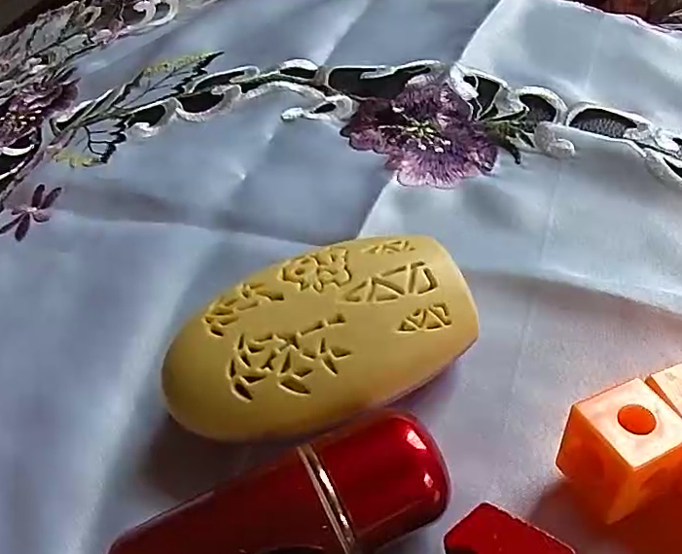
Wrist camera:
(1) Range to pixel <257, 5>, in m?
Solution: I'd estimate 0.319 meters.
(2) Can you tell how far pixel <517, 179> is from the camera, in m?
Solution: Its depth is about 0.188 meters.
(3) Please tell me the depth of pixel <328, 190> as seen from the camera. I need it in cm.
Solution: It's 19.4 centimeters away.
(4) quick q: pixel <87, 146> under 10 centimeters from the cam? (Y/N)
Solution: N
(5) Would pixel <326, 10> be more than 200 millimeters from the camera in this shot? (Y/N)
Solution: Y
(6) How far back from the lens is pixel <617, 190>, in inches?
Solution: It's about 7.1 inches away.
